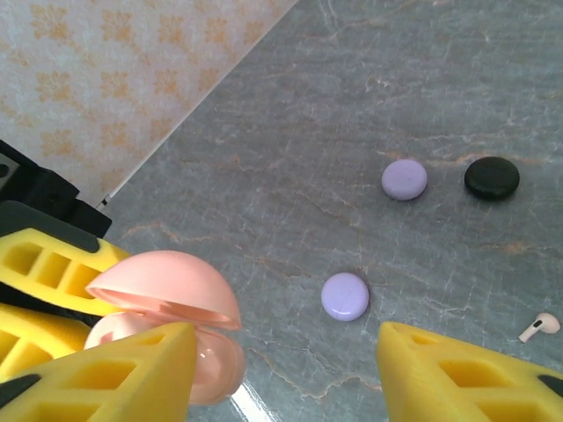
Input: In this picture, the pale earbud is left of the gripper or right?
Output: From what I can see, right.
Input: From the tips of the fingers, how far forward along the approach axis is the pale earbud in centimetres?
Output: The pale earbud is 14.4cm ahead.
